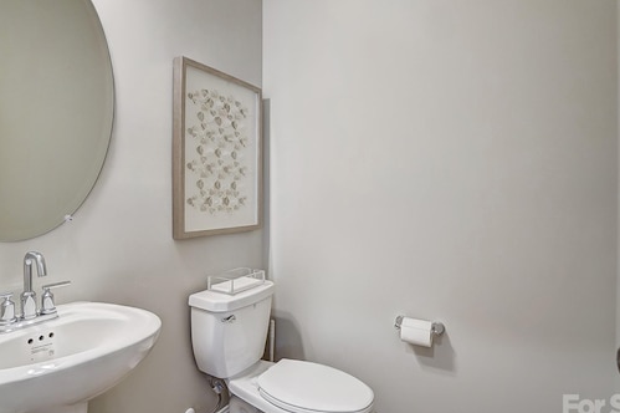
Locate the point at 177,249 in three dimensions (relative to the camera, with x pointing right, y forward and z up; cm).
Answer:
(-59, 150, -19)

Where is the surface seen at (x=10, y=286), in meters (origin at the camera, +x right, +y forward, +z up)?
(-0.89, 0.98, -0.24)

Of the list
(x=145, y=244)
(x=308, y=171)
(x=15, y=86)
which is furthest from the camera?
(x=308, y=171)

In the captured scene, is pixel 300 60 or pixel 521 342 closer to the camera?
pixel 521 342

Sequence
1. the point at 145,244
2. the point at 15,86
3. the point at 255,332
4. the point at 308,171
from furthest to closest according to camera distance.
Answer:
the point at 308,171, the point at 255,332, the point at 145,244, the point at 15,86

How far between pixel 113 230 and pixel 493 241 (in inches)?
60.3

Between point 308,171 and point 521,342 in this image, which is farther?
point 308,171

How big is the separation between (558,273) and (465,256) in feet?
1.08

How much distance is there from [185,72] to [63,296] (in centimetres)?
100

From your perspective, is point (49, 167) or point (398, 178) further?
point (398, 178)

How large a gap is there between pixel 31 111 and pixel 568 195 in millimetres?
1927

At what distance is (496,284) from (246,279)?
1.12 m

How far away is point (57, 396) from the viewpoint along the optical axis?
0.77 metres

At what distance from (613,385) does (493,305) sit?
0.45 m

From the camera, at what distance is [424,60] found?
1.61 meters

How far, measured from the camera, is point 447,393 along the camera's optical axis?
1601mm

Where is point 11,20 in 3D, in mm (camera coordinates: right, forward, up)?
(-901, 992, 561)

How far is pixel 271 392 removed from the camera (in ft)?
4.45

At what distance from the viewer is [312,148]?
1.88 metres

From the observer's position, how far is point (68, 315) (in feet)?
3.39

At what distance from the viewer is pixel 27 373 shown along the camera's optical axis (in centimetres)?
71

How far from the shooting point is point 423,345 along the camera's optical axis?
5.15 feet

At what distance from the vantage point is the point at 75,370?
0.77m
